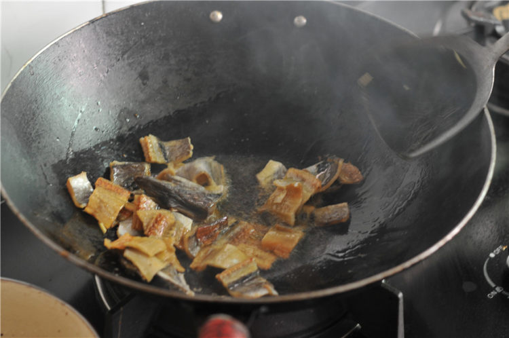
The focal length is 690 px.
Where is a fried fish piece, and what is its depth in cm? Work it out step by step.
Location: (180, 196)
Opposite edges: (135, 180), (215, 208)
Size in pixels = √((215 - 135)² + (208 - 180)²) = 85 px
Actual size ≈ 5.9 cm
Depth = focal length · actual size / size in pixels = 690 · 5.9 / 85 = 47.9 cm
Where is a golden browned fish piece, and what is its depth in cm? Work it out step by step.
Location: (106, 202)
Opposite edges: (100, 229), (112, 182)
Size in pixels = √((112 - 100)² + (229 - 182)²) = 49 px
Actual size ≈ 3.2 cm
Depth = focal length · actual size / size in pixels = 690 · 3.2 / 49 = 45.1 cm
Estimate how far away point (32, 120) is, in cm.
45.1
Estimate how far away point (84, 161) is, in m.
0.490
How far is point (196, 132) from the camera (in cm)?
55.4
